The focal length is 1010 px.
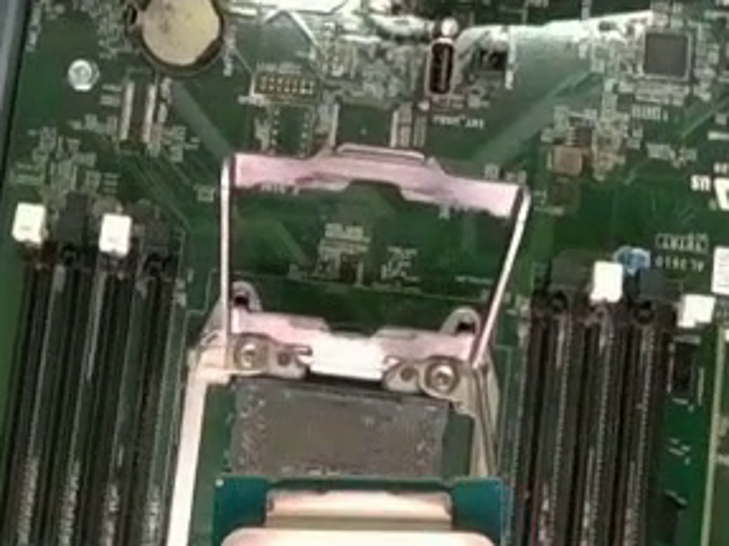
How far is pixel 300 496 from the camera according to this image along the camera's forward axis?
155mm

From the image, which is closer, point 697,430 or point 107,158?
point 697,430

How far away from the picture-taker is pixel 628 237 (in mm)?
255

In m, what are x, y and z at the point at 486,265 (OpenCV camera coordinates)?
(0.030, -0.002, 0.253)

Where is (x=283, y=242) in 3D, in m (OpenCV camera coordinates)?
(-0.020, -0.008, 0.250)

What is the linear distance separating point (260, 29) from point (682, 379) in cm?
13.2

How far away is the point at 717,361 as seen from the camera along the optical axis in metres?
0.222

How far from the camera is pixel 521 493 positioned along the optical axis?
0.249m

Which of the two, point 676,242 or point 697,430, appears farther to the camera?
point 676,242

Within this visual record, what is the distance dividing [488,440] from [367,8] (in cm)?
11.1

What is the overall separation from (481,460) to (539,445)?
0.048 ft

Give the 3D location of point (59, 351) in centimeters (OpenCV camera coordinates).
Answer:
(-7.4, 1.9, 24.2)

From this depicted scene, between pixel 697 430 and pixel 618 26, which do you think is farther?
pixel 618 26

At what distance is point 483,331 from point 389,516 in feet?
0.318

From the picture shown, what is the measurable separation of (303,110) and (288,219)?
28 millimetres

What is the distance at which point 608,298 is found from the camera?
238mm

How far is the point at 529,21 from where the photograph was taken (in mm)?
256

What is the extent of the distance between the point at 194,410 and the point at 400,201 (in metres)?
0.072

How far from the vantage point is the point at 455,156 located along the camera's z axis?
255 mm

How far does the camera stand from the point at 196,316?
248 millimetres

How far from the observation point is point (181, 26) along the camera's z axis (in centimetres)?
24.6
